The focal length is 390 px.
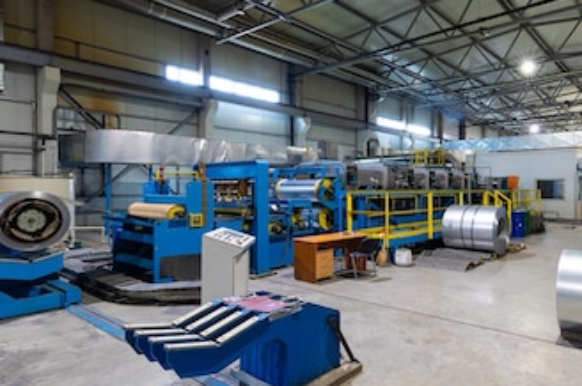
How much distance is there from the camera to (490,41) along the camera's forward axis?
38.6ft

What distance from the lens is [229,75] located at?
44.5 ft

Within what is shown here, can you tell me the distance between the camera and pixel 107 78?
1125 centimetres

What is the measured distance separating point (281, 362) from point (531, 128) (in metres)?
25.5

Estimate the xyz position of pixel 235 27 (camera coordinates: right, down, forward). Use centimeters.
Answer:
(-130, -451, 1131)

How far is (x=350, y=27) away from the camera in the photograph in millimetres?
11700

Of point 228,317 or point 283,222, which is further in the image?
point 283,222

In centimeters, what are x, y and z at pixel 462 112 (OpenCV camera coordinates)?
(968, -453, 2025)

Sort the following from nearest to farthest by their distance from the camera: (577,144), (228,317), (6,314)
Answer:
(228,317)
(6,314)
(577,144)

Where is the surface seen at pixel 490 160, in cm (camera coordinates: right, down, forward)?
(847, -138, 1498)

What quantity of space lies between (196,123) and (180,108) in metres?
0.59

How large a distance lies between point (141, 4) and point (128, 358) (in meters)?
9.39

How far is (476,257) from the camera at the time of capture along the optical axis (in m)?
7.19

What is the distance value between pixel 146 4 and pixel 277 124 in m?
5.53

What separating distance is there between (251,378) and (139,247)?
4.27 metres

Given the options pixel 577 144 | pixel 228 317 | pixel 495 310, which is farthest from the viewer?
pixel 577 144

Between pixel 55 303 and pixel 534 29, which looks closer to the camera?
pixel 55 303

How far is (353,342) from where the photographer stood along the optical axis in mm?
3793

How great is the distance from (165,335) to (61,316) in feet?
11.1

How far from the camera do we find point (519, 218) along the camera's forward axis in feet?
34.5

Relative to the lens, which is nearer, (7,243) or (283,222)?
(7,243)

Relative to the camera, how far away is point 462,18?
991 centimetres

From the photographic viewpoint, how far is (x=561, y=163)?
43.3 feet
